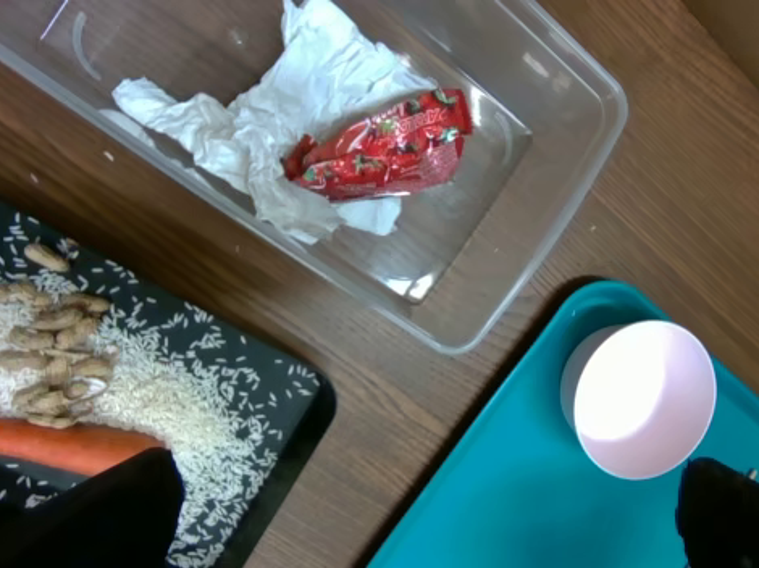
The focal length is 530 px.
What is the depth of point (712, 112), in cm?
42.7
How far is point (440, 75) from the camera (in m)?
0.367
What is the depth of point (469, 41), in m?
0.344
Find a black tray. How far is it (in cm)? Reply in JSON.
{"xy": [309, 410], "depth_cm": 37.1}
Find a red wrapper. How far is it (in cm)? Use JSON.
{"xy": [381, 146], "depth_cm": 30.7}
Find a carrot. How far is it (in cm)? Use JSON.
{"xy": [25, 439], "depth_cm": 31.5}
